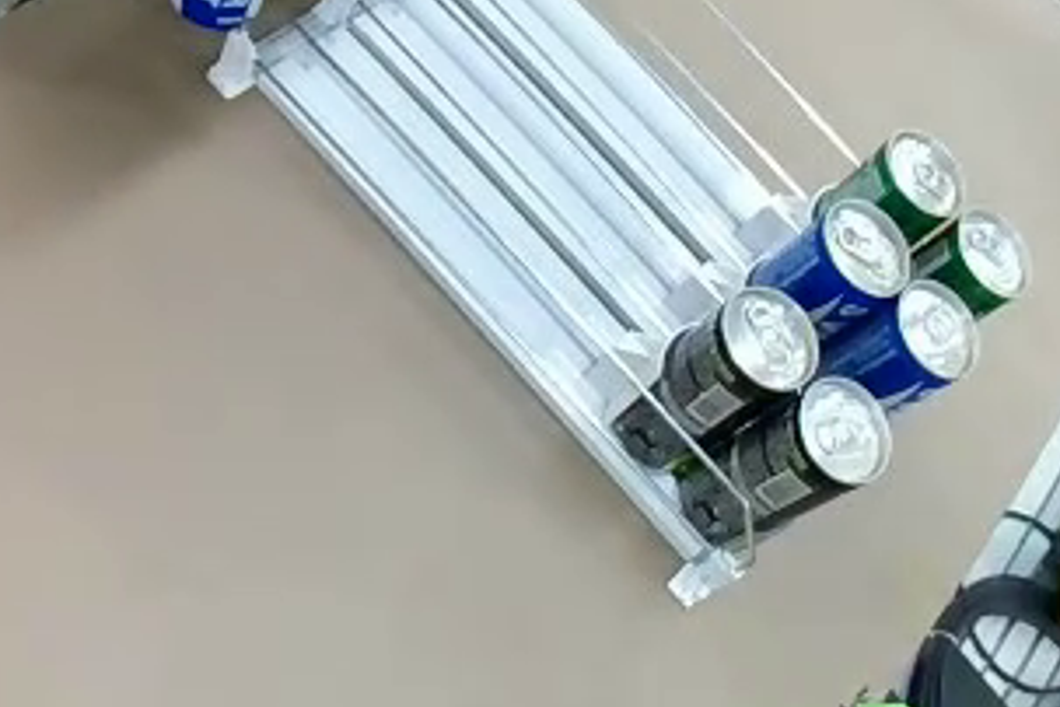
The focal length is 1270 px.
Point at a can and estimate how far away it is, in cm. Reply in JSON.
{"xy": [746, 362], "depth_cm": 54.9}
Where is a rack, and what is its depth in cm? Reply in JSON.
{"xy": [536, 145], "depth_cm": 70.7}
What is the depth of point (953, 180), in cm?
61.4
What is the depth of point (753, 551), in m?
0.631
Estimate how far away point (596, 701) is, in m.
0.607
